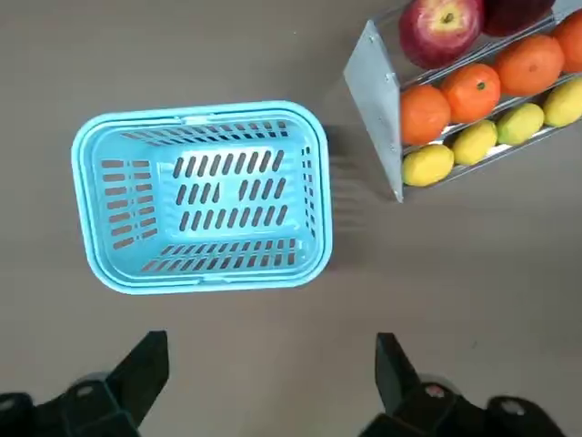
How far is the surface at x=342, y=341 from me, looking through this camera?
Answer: around 0.661 meters
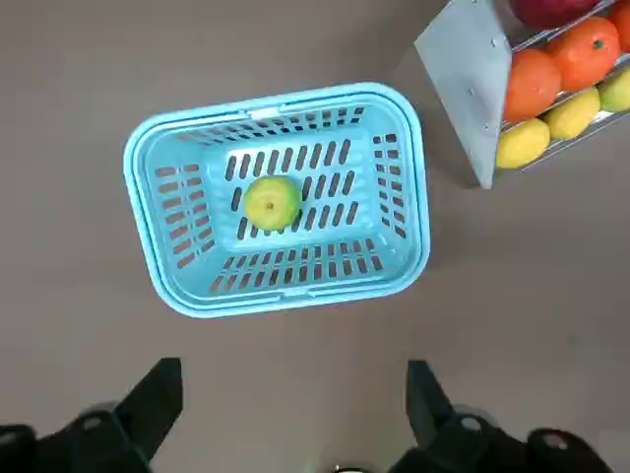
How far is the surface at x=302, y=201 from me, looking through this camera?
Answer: around 0.596 meters
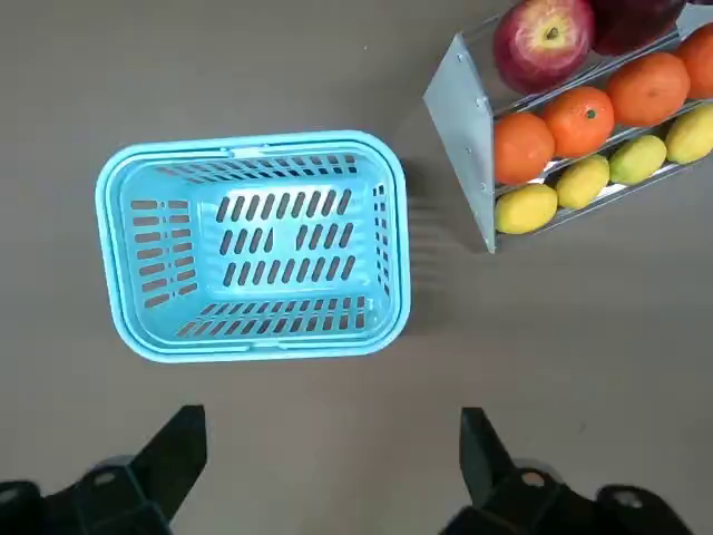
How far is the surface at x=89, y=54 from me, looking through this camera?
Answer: around 0.591 meters
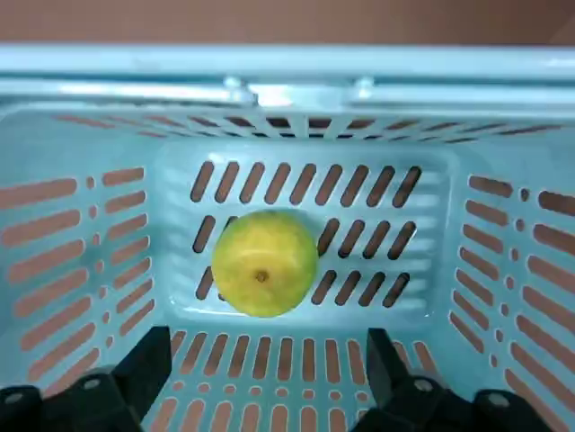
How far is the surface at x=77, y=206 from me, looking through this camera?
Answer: around 0.212 meters
